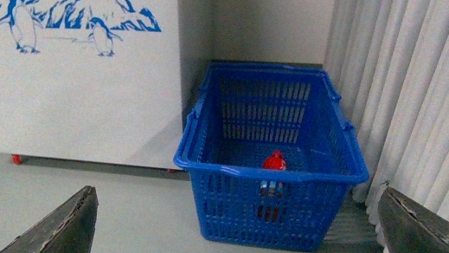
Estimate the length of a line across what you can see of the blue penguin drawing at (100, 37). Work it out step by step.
True size: about 6.7 cm
Edges: (88, 25), (113, 49)
Size in pixels = sqrt((113 - 88)^2 + (49 - 25)^2) = 35 px
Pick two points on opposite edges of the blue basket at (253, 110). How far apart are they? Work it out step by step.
True size: about 33.2 cm
Edges: (179, 145), (365, 166)
Size in pixels = sqrt((365 - 179)^2 + (166 - 145)^2) = 187 px
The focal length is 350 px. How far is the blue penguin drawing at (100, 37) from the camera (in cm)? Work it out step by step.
Depth = focal length * true size / size in pixels = 350 * 6.7 / 35 = 67.0 cm
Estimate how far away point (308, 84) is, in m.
0.93
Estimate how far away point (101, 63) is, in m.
0.73
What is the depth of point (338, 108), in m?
0.74
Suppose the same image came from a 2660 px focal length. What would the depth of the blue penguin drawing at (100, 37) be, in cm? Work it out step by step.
Depth = focal length * true size / size in pixels = 2660 * 6.7 / 35 = 509.2 cm
